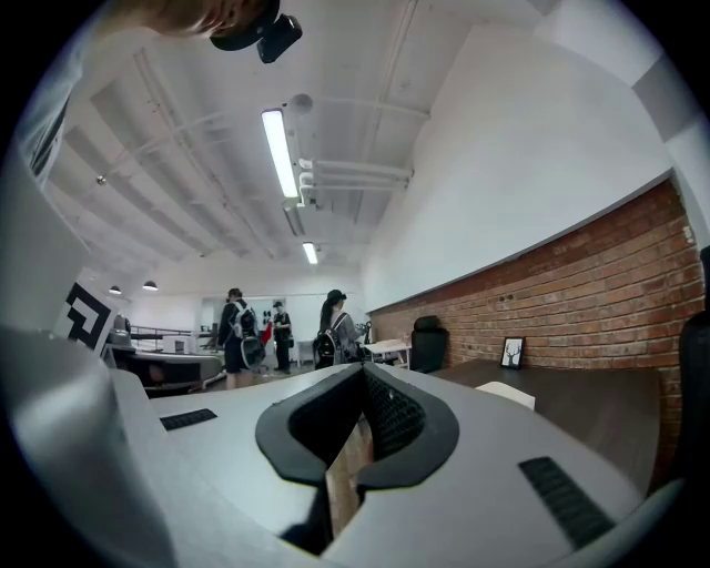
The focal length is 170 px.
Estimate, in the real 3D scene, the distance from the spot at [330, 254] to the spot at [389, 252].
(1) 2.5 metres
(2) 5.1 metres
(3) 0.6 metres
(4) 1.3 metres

(1) 2.5 metres

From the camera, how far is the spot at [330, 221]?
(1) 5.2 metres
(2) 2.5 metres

(2) 2.5 metres

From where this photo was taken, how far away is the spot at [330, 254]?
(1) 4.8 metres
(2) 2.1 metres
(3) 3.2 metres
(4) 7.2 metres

(1) 4.8 metres

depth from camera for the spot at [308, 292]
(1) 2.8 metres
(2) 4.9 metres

(2) 4.9 metres

